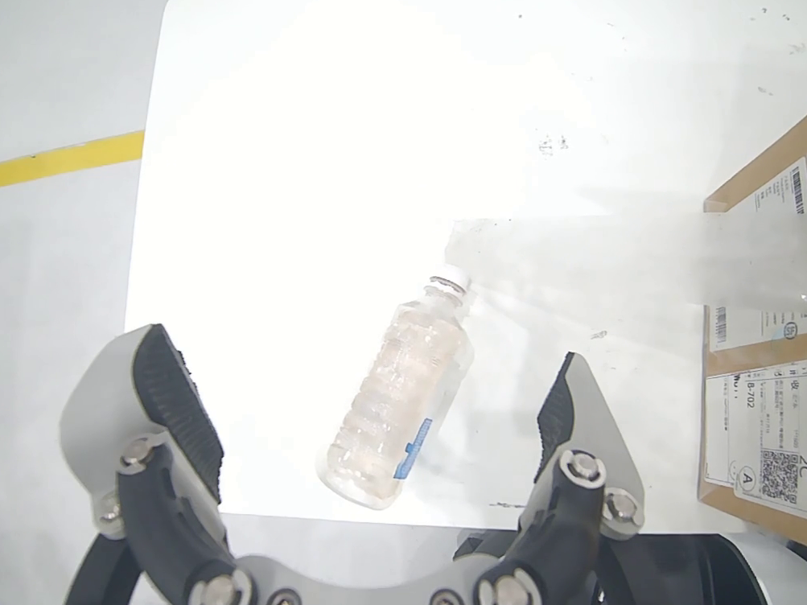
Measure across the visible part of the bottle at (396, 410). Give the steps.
Real size: about 18.0 cm
Endpoints: (352, 501), (464, 273)
Apparent size = sqrt((464 - 352)^2 + (501 - 273)^2) = 254 px
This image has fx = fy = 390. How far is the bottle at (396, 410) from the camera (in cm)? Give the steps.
Depth = focal length * real size / apparent size = 390 * 18.0 / 254 = 27.6 cm
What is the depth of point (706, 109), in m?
0.304
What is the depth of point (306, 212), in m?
0.359
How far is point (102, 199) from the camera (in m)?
1.144
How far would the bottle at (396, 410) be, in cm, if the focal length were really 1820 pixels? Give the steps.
Depth = focal length * real size / apparent size = 1820 * 18.0 / 254 = 129.0 cm
